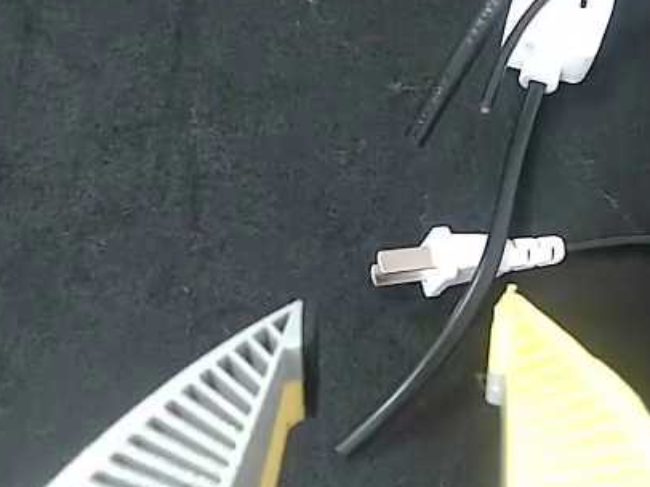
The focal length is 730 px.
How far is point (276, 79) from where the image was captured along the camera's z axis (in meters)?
0.230

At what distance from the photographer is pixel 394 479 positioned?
0.632 ft

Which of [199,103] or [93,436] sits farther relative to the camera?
[199,103]

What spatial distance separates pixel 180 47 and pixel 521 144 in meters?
0.113

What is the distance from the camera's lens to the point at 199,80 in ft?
0.756

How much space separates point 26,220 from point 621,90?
0.186 m

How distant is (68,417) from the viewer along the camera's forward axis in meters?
0.202

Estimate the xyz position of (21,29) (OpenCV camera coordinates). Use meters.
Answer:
(-0.099, -0.070, 0.239)

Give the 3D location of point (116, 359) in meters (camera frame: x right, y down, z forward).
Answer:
(-0.058, 0.032, 0.205)

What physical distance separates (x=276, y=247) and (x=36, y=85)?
3.73 inches

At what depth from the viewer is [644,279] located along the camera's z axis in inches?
8.08

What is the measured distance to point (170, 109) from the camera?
0.747ft

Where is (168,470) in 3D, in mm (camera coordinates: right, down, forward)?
(-19, 27, 90)

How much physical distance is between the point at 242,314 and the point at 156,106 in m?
0.073

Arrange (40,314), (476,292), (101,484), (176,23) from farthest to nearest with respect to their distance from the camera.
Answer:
(176,23) → (40,314) → (476,292) → (101,484)

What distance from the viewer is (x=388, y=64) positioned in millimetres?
230

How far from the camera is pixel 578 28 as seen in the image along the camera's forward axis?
0.213 meters

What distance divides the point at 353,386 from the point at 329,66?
0.100m

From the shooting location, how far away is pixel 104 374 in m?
0.205

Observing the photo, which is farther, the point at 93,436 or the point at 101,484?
the point at 93,436

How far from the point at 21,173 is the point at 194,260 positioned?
61mm

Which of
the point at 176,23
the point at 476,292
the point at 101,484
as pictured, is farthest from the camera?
the point at 176,23

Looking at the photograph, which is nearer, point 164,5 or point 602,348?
point 602,348
